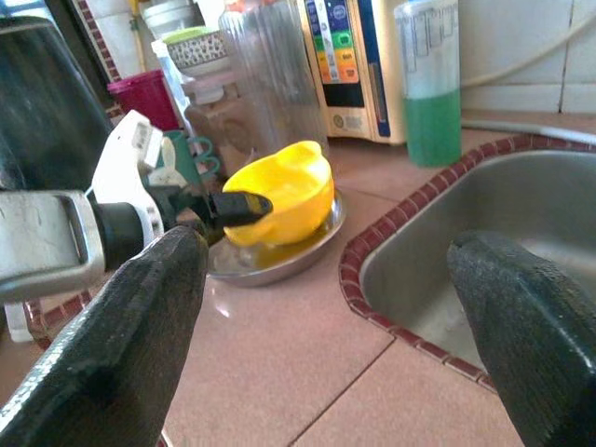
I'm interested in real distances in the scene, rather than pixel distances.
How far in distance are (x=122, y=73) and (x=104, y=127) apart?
16.17 inches

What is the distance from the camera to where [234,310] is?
1.005ft

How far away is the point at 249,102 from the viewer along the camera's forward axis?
45.8 cm

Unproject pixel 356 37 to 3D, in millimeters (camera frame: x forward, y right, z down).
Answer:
(428, 67, -207)

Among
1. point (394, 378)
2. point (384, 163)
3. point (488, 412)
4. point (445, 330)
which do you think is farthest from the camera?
point (384, 163)

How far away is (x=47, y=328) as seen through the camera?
1.184 feet

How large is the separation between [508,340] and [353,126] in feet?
1.48

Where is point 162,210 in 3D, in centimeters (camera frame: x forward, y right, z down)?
(24.6, -8.8, -0.5)

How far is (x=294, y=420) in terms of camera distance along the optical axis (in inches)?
8.34

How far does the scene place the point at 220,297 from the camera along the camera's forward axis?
0.33 metres

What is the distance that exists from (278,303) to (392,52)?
0.29 metres

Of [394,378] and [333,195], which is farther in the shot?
[333,195]

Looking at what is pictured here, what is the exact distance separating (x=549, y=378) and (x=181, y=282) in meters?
0.07

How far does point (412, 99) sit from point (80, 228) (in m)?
0.34

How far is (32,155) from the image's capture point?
1.439 ft

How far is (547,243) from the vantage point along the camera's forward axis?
1.467 ft

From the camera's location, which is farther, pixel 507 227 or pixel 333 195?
pixel 507 227

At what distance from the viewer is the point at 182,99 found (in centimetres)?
58.4

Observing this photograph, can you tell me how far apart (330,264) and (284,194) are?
9.4 cm

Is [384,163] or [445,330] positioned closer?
[445,330]

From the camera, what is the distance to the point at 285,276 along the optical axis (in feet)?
1.04

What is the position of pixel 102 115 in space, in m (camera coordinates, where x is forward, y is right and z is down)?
(0.488, -0.253, -0.136)

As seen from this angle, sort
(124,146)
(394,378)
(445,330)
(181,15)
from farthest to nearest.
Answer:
(181,15) → (445,330) → (124,146) → (394,378)
